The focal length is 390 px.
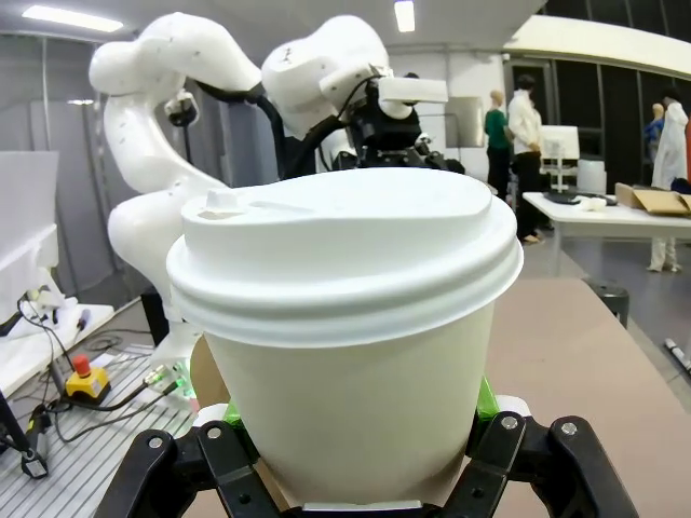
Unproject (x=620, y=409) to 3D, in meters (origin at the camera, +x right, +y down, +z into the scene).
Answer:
(0.320, 0.165, 0.358)

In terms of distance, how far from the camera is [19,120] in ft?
6.796

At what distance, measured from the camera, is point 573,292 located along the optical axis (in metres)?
0.672

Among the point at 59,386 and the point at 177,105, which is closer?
the point at 59,386

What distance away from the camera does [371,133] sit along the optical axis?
419 mm

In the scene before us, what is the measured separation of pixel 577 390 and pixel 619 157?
662.6cm

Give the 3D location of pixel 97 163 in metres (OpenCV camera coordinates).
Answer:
(-2.225, -0.937, 2.968)

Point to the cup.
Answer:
[346,325]

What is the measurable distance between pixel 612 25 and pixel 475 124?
120.72 inches

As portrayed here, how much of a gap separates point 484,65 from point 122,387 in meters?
6.404

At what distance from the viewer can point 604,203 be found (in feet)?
4.596

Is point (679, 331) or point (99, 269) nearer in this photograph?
point (679, 331)

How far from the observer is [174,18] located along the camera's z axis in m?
0.522

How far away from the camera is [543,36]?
15.712 ft

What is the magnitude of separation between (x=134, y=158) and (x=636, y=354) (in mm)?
867

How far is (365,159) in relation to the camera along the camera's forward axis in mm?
437

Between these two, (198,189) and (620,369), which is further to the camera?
(198,189)

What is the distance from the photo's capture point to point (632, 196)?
4.664 ft
